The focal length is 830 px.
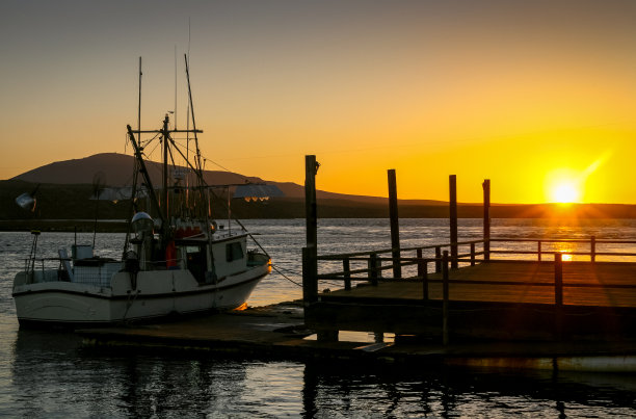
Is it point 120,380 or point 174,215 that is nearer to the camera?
point 120,380

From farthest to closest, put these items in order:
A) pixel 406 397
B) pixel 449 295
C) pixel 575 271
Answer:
pixel 575 271 > pixel 449 295 > pixel 406 397

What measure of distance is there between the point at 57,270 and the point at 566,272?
55.4 ft

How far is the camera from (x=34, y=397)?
58.1 feet

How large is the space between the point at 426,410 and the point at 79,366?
373 inches

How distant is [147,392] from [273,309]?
34.7 feet

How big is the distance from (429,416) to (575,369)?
12.1 feet

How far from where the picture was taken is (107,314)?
2534 cm

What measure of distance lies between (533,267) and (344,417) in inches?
579

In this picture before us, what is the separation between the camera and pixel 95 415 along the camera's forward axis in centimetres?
1620

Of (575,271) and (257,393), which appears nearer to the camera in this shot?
(257,393)

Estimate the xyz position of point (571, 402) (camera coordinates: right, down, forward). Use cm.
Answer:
(503, 384, 1647)

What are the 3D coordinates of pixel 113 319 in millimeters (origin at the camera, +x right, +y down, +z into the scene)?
(-6250, 3371, 25359)

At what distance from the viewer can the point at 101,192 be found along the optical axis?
3453 cm

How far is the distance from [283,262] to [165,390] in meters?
55.5

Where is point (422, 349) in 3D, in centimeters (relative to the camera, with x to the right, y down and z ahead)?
(237, 319, 1883)

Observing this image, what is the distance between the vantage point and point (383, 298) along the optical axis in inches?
778

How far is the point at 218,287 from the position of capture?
29.3m

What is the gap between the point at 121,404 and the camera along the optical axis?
17.0 metres

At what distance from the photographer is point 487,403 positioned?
1656 centimetres

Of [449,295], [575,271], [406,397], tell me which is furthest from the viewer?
[575,271]

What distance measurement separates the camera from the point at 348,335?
25.4 metres

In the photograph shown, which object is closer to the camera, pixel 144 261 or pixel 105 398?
pixel 105 398
